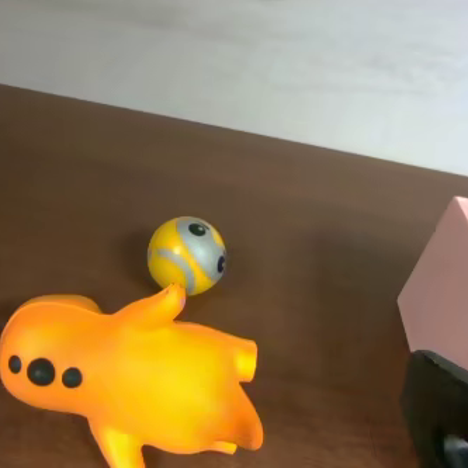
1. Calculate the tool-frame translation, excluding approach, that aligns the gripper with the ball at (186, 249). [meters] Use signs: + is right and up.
(-0.003, -0.083)
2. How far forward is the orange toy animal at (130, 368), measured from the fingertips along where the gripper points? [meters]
0.090
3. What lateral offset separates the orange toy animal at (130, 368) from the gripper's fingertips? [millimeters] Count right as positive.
-28
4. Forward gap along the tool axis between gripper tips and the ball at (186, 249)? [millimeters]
195
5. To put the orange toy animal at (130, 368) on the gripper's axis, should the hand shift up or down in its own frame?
down
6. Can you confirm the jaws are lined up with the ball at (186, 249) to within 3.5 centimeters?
No.
